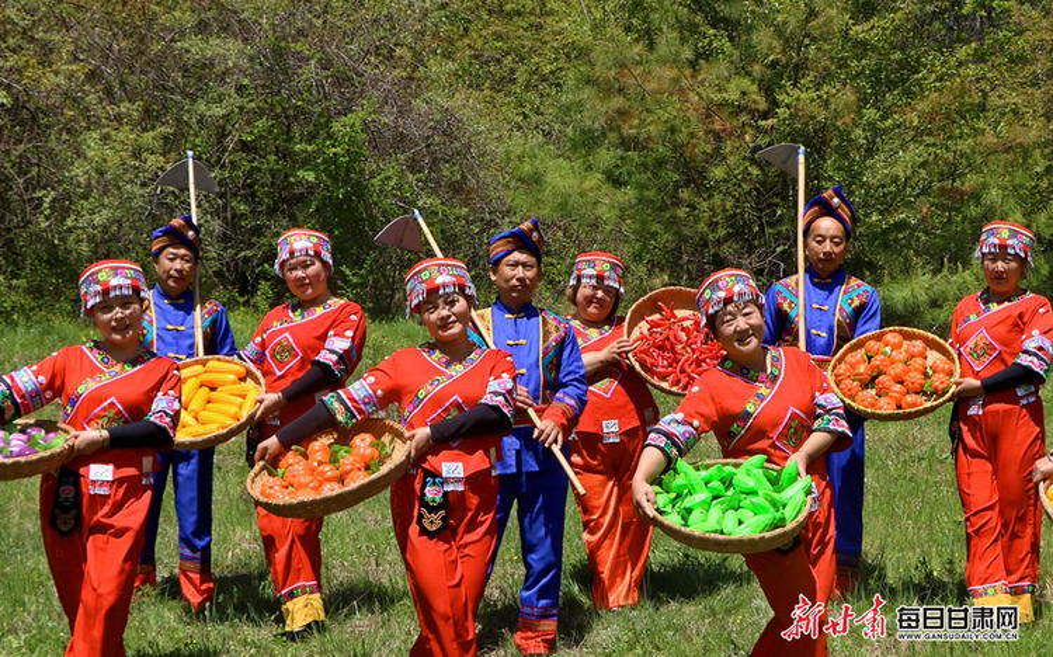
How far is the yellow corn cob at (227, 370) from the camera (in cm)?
622.7
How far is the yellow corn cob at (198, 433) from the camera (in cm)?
579.7
